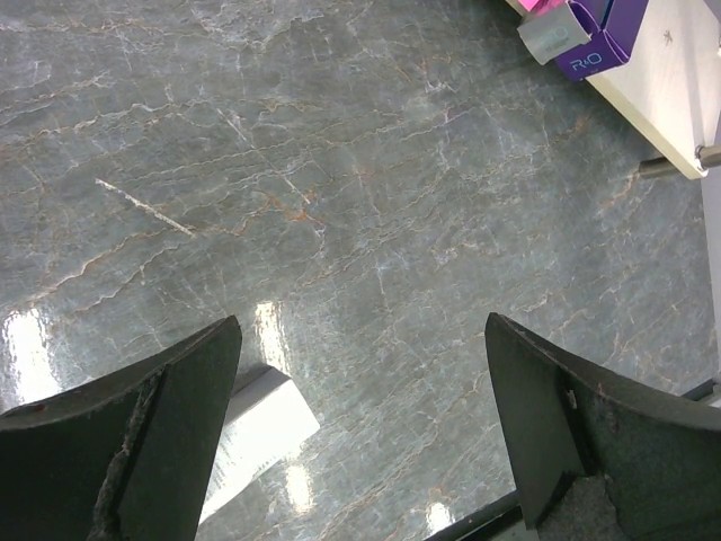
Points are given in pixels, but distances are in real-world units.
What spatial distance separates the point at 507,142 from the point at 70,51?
1.215 feet

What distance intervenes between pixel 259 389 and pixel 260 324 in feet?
0.158

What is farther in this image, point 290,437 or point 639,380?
point 639,380

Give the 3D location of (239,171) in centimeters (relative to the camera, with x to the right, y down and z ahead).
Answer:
(-9.2, -7.2, 31.7)

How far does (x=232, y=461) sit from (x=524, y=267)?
330 millimetres

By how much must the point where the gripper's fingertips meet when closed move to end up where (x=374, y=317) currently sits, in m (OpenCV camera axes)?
(0.008, 0.019, 0.219)

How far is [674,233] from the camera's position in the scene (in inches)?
23.51

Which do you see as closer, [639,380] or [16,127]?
[16,127]

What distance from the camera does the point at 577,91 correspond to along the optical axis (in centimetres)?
50.2

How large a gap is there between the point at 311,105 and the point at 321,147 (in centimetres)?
3.3

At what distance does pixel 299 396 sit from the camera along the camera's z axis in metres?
0.295

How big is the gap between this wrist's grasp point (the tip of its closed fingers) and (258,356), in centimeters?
19.3

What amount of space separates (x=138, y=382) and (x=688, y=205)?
73.7 centimetres

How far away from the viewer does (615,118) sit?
537 millimetres

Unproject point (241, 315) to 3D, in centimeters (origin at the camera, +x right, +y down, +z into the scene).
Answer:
(-9.0, 3.1, 31.6)

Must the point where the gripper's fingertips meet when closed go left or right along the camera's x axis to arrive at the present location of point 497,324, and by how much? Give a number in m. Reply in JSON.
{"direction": "right", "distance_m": 0.042}

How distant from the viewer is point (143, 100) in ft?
0.942

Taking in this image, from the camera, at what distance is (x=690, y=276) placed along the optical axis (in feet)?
2.017

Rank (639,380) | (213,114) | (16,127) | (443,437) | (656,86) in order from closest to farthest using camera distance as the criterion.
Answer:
(16,127) → (213,114) → (443,437) → (656,86) → (639,380)

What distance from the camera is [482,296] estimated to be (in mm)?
426

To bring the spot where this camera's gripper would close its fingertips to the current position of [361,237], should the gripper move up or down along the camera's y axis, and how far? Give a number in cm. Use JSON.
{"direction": "up", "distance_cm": 4.7}

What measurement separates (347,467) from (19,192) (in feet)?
0.964

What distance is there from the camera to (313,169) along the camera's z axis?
34.4 cm

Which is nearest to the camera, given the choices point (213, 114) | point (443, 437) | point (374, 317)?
point (213, 114)

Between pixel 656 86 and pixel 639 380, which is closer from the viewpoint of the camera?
pixel 656 86

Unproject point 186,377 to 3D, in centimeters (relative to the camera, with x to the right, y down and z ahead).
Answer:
(-4.3, 2.5, 10.4)

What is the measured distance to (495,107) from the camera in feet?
1.441
